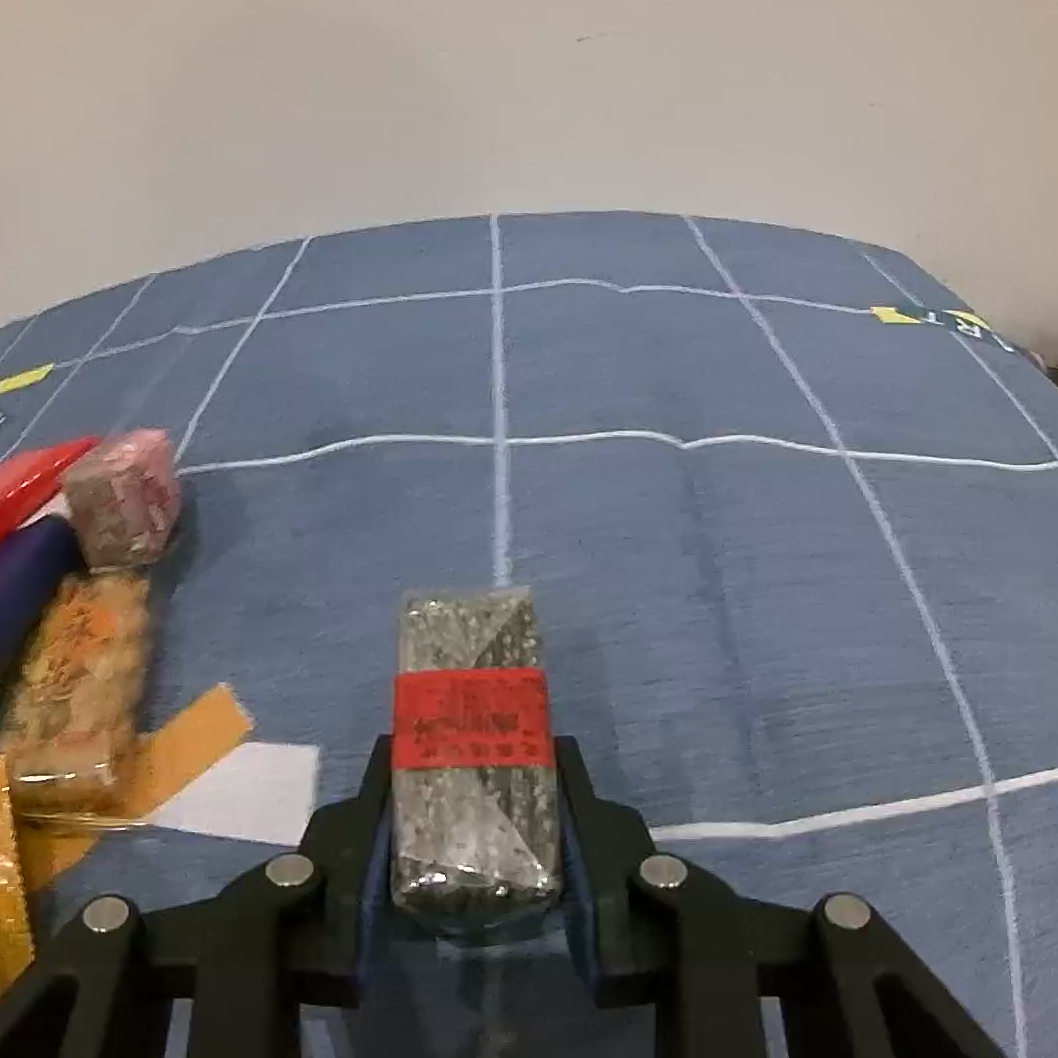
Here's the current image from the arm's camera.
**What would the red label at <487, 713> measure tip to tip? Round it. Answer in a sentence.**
Tip to tip, the red label at <487, 713> measures about 1 in.

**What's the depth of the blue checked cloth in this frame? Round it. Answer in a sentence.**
The z-distance from the camera to the blue checked cloth is 6 in.

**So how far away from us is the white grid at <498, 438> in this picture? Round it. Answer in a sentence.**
Judging by eye, the white grid at <498, 438> is 8 in from the camera.

